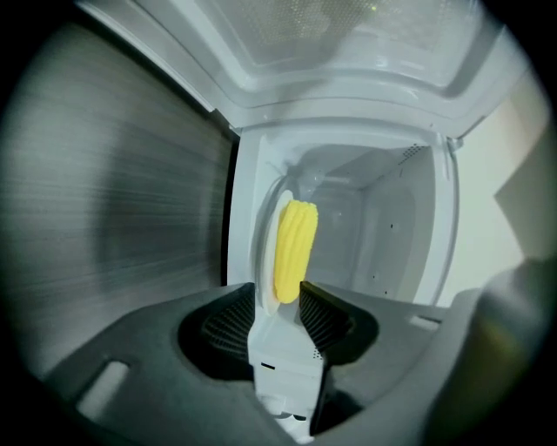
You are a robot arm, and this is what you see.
Could you estimate how far the corn seen at (294, 247) is from the camera?
Answer:
16.6 centimetres.
Give me the direct distance from the corn seen at (294, 247) to pixel (306, 223).
Answer:
3.5 centimetres.
Pixel (377, 281) vs pixel (352, 175), which is nearer the lens?
Answer:
Pixel (377, 281).
Depth estimate for pixel (189, 130), please.
Answer:
9.0 centimetres.
Find the distance between pixel (352, 175) and pixel (160, 276).
Answer:
34.2 centimetres.
Assess if pixel (160, 276) is at a larger distance from the camera than pixel (306, 143). (yes/no)
Answer:
No.
Of pixel (306, 223) and pixel (207, 252), which is a longer way from the camera?
Answer:
Pixel (306, 223).
